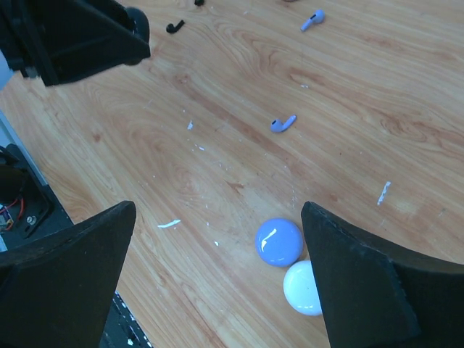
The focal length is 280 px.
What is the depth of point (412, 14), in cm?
32.3
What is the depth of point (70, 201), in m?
0.439
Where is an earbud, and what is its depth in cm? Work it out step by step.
Pixel: (278, 127)
Edges: (270, 127), (293, 122)
Size in pixels = √((293 − 270)² + (127 − 122)²) = 24 px
Real size ≈ 2.8 cm
Distance from the camera = focal length × real size ÷ size in pixels = 280 × 2.8 ÷ 24 = 32.7 cm
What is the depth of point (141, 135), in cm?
42.4
